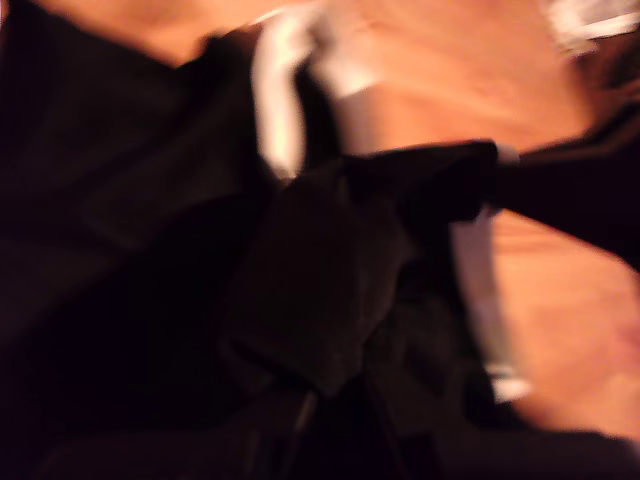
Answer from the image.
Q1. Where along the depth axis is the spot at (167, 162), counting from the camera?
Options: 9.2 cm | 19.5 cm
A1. 19.5 cm

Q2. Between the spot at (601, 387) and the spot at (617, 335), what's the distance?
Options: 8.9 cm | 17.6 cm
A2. 8.9 cm

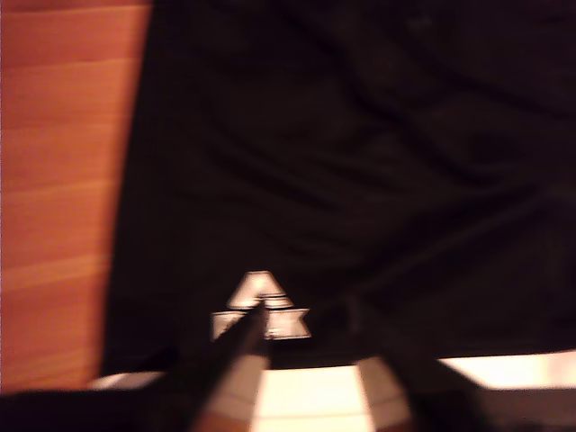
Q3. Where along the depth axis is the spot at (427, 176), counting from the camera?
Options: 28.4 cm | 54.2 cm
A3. 28.4 cm

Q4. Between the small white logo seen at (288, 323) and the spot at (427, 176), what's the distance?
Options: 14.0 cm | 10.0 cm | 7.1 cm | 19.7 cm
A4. 14.0 cm

